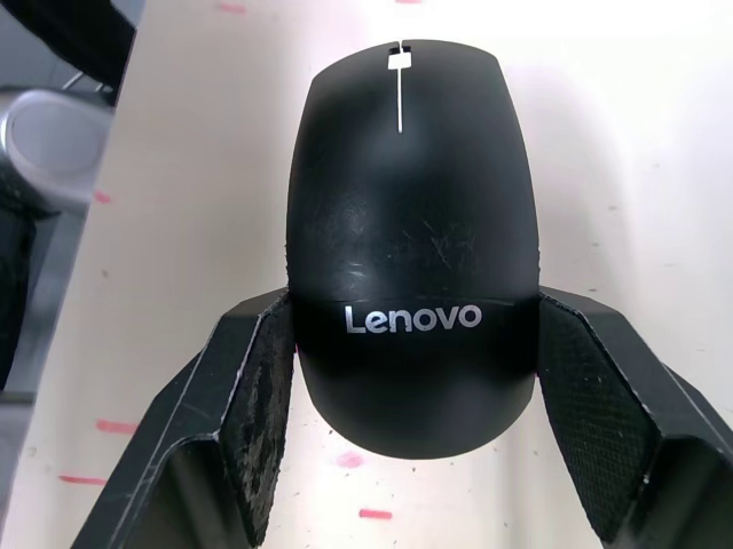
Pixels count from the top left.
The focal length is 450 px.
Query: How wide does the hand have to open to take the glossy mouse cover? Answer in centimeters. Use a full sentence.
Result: The width across the glossy mouse cover works out to 5.6 centimetres.
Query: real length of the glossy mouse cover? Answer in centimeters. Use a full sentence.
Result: The span of the glossy mouse cover along its longest direction is 9.7 centimetres.
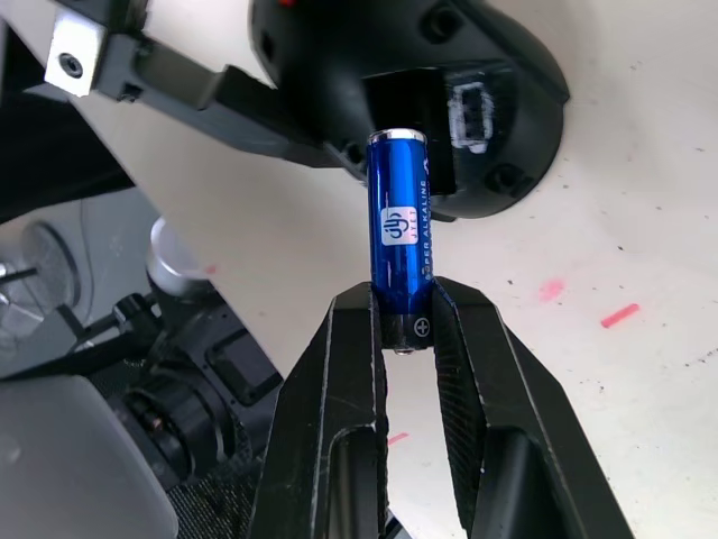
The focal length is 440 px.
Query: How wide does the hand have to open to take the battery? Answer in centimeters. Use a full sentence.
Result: The width across the battery works out to 1.3 centimetres.
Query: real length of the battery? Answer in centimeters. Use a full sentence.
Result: The span of the battery along its longest direction is 5.1 centimetres.
